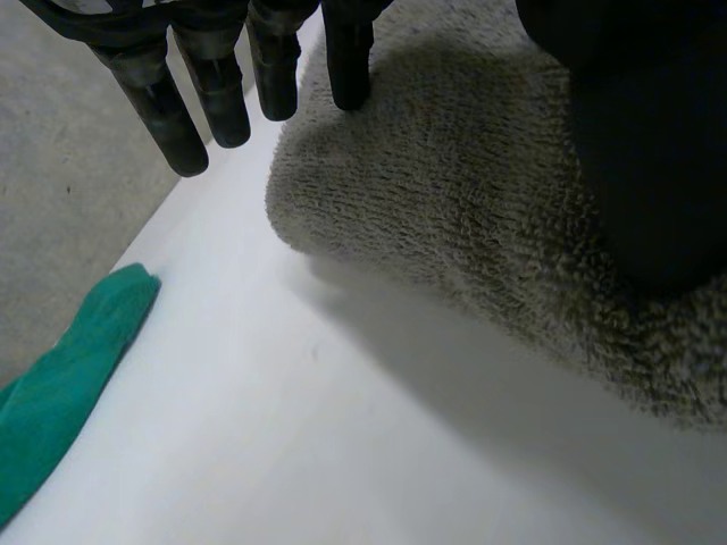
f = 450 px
Q: From the camera's viewpoint, is point (39, 83) closer in than point (191, 400)? (yes/no)
A: no
Q: From the camera's viewpoint, is point (109, 141) closer in than point (224, 377)? (yes/no)
A: no
Q: From the camera's viewpoint, is point (186, 86) closer in than point (284, 439)? (yes/no)
A: no
Q: Estimate how far from the lens point (93, 476) is. Reply in plain English.
A: About 11.5 in from the camera.
Q: how far point (93, 476) from point (39, 83)
Reply in plain English.
A: roughly 19.0 in
Q: Find the real distance, not the image one, between point (224, 377) and point (186, 86). Reply in plain English.
A: I'd say 19.7 in.
